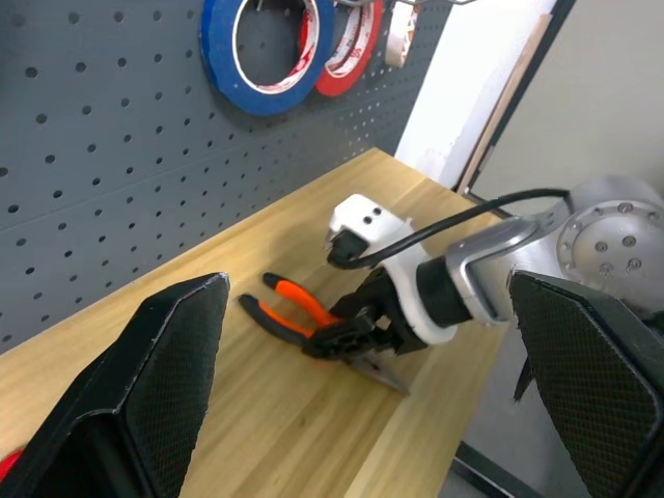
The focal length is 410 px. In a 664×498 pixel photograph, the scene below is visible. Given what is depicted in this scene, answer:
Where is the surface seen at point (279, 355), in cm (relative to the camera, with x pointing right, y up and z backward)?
(-4.3, -8.9, -34.7)

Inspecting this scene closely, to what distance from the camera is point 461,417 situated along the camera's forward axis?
0.354m

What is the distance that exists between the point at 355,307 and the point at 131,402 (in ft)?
0.885

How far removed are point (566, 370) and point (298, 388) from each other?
0.912ft

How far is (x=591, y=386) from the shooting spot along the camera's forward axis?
0.071 metres

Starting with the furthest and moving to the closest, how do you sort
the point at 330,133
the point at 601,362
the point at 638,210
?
the point at 330,133 > the point at 638,210 > the point at 601,362

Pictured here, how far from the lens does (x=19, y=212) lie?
24.7 cm

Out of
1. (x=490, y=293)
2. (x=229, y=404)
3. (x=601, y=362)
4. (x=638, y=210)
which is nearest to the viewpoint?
(x=601, y=362)

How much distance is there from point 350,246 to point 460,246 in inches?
3.09

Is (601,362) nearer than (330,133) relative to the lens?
Yes

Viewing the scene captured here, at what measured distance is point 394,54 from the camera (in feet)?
1.548

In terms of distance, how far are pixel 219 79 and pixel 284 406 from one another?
250 millimetres

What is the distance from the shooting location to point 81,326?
317mm

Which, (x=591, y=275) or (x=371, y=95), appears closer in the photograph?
(x=591, y=275)

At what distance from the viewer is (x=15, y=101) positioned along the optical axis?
0.210 metres

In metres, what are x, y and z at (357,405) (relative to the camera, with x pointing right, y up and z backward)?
(0.022, -0.127, -0.335)

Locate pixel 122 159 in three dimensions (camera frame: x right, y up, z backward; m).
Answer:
(-0.146, 0.064, -0.284)

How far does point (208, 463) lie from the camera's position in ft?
0.903

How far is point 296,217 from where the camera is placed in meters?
0.480

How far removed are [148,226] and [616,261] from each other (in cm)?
33.1

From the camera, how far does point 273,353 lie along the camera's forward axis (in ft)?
1.139

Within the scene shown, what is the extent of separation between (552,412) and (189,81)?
295 millimetres

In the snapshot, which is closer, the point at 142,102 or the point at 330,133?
the point at 142,102
